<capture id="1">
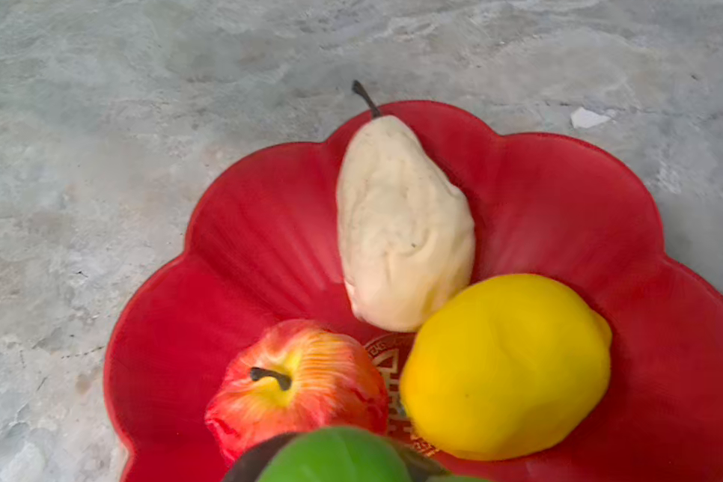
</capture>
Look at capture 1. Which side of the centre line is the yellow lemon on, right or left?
right

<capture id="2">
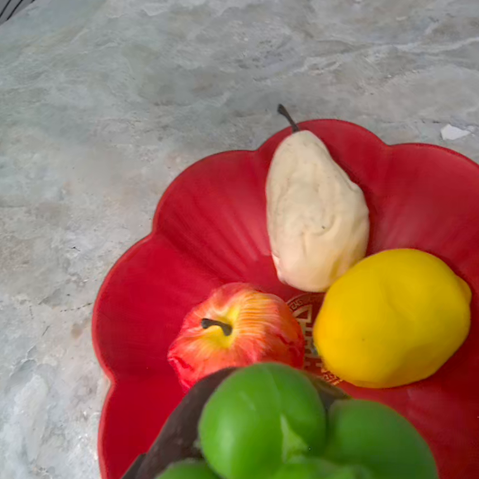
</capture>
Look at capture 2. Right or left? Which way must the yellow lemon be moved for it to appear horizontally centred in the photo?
left

